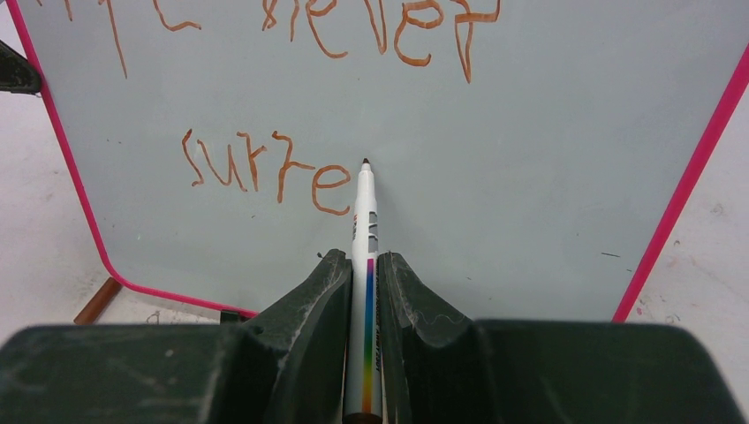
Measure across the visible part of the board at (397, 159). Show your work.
Physical size: about 35.7 cm
Edge pixels: (66, 159), (707, 159)
Size in pixels = 707 - 66 = 641 px
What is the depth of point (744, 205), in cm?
32.3
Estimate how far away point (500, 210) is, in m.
0.200
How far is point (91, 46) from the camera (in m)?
0.207
